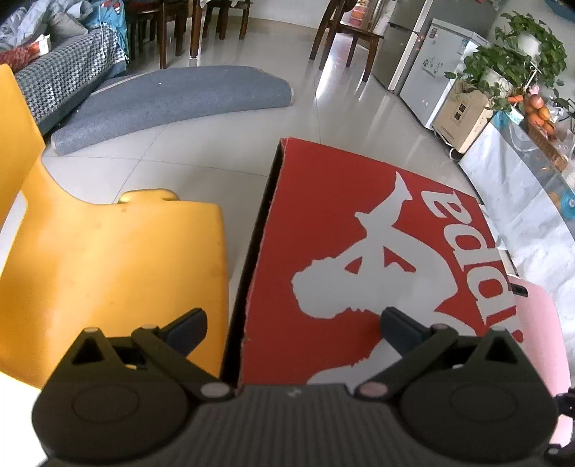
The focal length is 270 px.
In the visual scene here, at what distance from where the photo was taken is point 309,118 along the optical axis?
109.5 cm

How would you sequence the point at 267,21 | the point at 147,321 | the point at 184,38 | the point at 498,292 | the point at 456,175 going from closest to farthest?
the point at 498,292, the point at 147,321, the point at 456,175, the point at 184,38, the point at 267,21

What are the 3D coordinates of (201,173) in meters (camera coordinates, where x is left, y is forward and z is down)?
(0.273, 0.741, -0.218)

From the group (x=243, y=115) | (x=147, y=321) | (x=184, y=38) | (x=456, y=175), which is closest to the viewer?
(x=147, y=321)

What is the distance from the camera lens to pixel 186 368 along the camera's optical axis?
0.215 ft

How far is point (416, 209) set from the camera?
8.66 inches

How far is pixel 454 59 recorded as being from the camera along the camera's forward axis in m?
1.02

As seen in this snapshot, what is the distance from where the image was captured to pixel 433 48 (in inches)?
47.49

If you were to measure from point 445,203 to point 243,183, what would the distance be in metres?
0.61

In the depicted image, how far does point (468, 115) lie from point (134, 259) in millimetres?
1504

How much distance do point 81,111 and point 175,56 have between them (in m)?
0.99

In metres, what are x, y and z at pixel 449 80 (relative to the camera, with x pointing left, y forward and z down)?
(-0.876, 1.111, -0.944)

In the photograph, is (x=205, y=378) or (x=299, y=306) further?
(x=299, y=306)

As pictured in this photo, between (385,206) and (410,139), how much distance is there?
1293 mm

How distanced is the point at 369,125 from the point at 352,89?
1.734ft

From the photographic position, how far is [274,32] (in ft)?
7.52

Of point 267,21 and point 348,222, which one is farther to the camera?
point 267,21

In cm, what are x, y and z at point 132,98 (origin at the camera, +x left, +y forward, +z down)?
(63.6, 79.5, -58.5)

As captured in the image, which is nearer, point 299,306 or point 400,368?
point 400,368

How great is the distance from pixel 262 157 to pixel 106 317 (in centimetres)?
72.2

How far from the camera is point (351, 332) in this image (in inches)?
5.60

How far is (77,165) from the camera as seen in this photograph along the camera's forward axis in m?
0.65

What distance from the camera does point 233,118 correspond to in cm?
95.7
